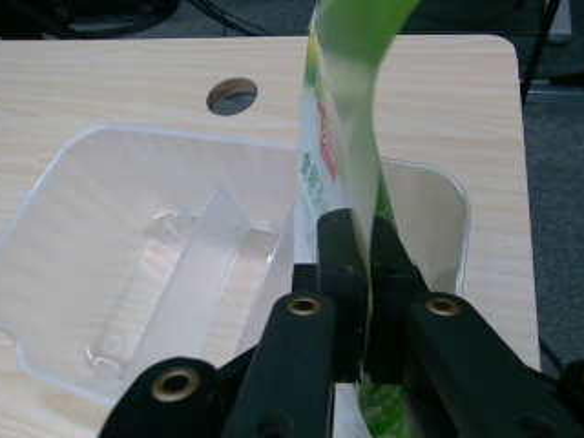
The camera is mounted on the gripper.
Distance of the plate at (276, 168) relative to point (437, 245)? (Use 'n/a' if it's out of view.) n/a
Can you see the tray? yes
